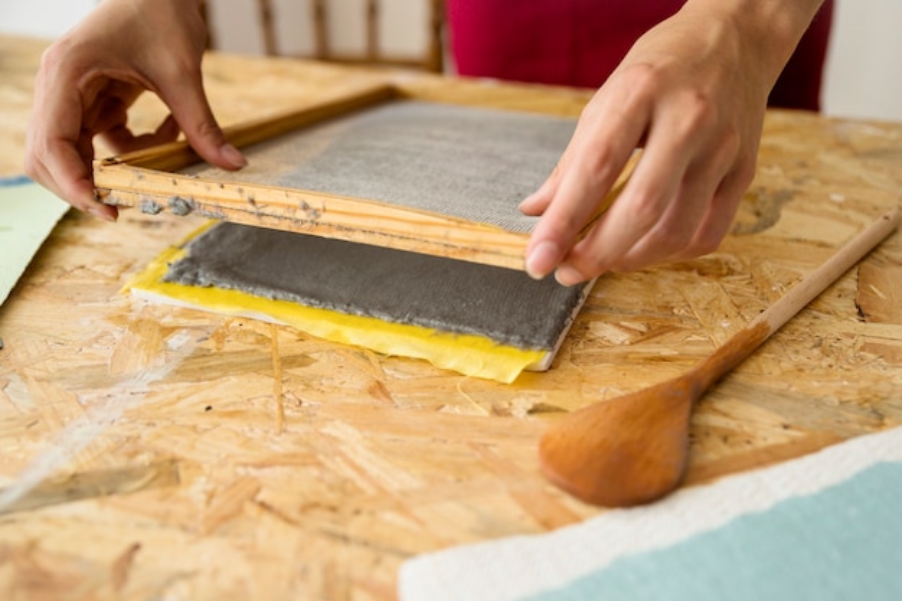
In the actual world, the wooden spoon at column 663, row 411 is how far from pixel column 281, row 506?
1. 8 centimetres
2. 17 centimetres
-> 2
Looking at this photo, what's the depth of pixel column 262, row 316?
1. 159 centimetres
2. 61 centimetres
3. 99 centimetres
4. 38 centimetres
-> 2
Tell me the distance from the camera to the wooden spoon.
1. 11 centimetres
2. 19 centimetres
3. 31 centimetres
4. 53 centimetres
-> 4
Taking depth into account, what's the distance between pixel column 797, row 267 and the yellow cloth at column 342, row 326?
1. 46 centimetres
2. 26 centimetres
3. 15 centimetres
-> 2
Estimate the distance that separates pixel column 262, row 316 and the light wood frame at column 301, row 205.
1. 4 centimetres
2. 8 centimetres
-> 2
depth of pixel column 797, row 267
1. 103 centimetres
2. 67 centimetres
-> 2
